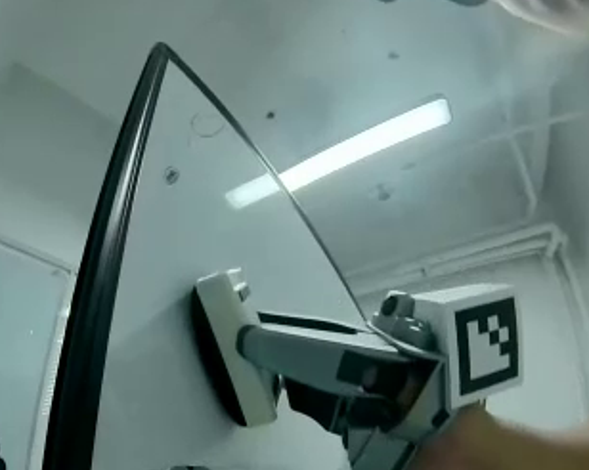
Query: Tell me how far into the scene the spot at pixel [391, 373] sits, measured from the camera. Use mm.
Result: Its depth is about 164 mm.
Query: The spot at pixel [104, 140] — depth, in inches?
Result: Around 89.7 in.
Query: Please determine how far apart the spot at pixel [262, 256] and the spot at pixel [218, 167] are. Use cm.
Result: My estimate is 11.3 cm.
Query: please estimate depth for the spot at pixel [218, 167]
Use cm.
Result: I'd estimate 32.1 cm.
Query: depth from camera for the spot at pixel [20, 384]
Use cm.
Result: Approximately 103.9 cm.
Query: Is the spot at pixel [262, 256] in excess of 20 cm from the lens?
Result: yes
